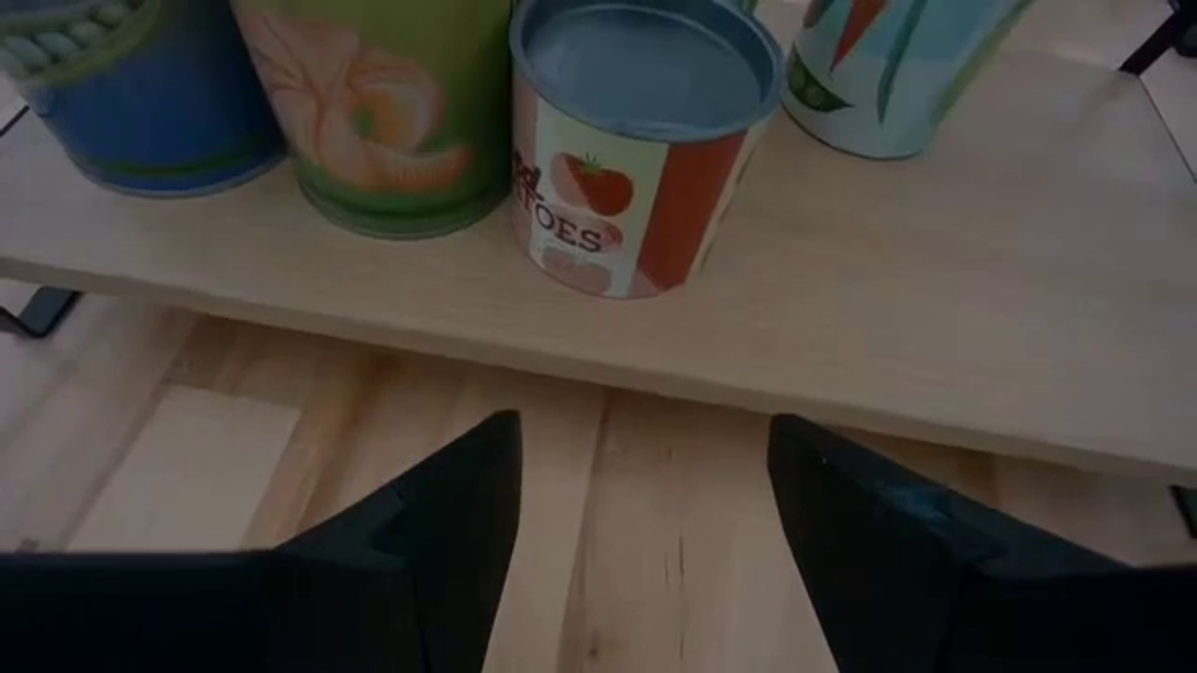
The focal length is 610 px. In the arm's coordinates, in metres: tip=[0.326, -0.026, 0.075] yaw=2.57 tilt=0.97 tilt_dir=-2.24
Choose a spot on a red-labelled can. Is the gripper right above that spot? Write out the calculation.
Red-labelled can: at (642, 139)
Spot straight below the gripper: (600, 571)
Gap right in the image ≈ -0.004 m
Gap up in the image ≈ 0.064 m
Image right, in the arm's axes = (cos(yaw), sin(yaw)) = (cos(2.57), sin(2.57)) = (-0.841, 0.541)
Image up, in the arm's axes = (-sin(yaw), cos(yaw)) = (-0.541, -0.841)
Move = gap right × image right + gap up × image up = -0.004 × (-0.841, 0.541) + 0.064 × (-0.541, -0.841) = (-0.031, -0.056) m
Goal = tip + move = (0.326, -0.026) + (-0.031, -0.056) = (0.295, -0.082) m
Distance to move = √((-0.031)² + (-0.056)²) = 0.064 m
Lined up (within 0.02 m)? 0.064 ≥ 0.02, so no
